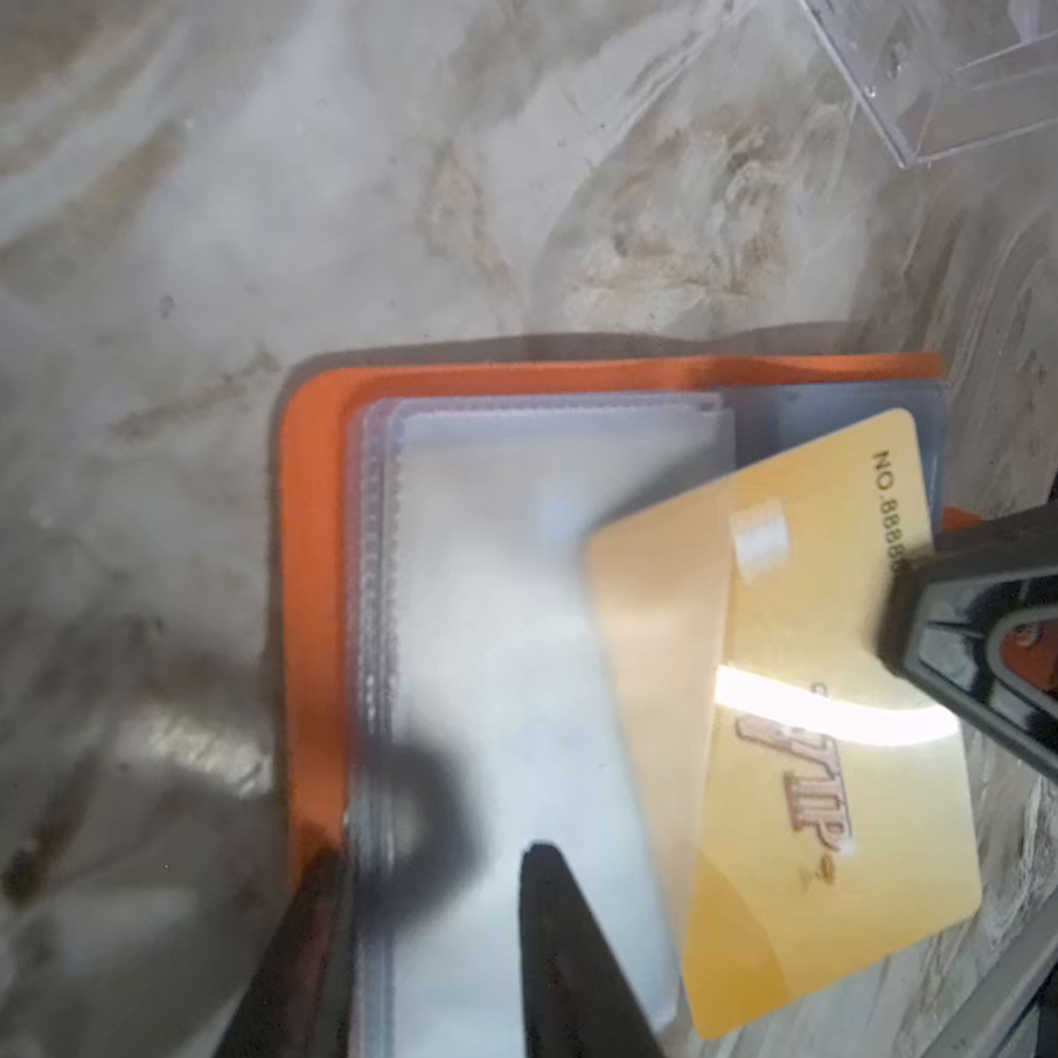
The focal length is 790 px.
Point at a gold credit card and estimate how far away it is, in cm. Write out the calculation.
Pixel: (827, 871)
Edge pixels: (744, 469), (860, 970)
Apparent size = √((860 - 744)² + (970 - 469)²) = 514 px
Actual size ≈ 8.2 cm
Distance = focal length · actual size / apparent size = 790 · 8.2 / 514 = 12.6 cm
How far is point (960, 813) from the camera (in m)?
0.130
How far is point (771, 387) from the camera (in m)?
0.126
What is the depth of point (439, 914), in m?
0.100
